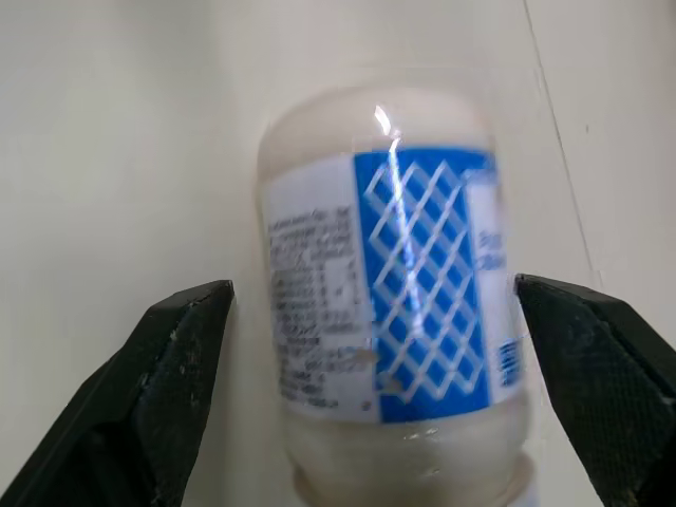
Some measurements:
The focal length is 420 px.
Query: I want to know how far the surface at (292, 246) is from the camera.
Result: 7.9 cm
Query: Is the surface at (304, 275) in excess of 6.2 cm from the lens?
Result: yes
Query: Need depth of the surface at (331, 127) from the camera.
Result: 8.1 cm
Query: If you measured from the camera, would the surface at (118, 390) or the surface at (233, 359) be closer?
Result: the surface at (118, 390)
